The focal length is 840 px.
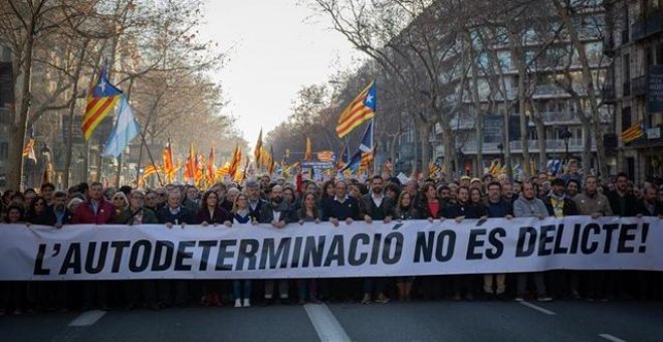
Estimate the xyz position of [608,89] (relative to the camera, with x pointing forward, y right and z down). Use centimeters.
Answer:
(5056, 1667, -493)

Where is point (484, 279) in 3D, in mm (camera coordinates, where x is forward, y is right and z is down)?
(12047, 2198, 1549)

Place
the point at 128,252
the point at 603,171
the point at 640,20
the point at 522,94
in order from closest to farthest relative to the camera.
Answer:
the point at 128,252 → the point at 603,171 → the point at 522,94 → the point at 640,20

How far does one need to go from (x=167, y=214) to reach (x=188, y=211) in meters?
0.30

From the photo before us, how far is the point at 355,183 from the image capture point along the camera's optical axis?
14.9 meters

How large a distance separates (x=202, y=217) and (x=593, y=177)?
5642 millimetres

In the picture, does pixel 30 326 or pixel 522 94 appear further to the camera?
pixel 522 94

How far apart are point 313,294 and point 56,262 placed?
3.57 meters

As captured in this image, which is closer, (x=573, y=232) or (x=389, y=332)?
(x=389, y=332)

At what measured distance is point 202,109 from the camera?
233 ft

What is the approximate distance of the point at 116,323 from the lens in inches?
400

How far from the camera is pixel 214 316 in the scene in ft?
34.9

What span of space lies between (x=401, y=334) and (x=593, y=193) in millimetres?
4655

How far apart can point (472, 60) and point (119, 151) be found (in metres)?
15.9

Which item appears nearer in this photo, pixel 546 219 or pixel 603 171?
pixel 546 219

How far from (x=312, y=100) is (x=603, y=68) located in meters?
24.4

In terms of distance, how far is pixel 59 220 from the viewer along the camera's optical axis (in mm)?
12031

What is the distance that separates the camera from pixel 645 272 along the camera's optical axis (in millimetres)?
12211

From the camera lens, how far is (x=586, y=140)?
3434 centimetres

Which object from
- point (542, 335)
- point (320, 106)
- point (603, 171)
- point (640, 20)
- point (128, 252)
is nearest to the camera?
point (542, 335)

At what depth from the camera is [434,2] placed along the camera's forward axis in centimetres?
2794

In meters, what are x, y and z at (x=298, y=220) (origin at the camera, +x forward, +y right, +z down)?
(11.99, -0.47, 0.71)

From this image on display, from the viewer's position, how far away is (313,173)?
155 feet
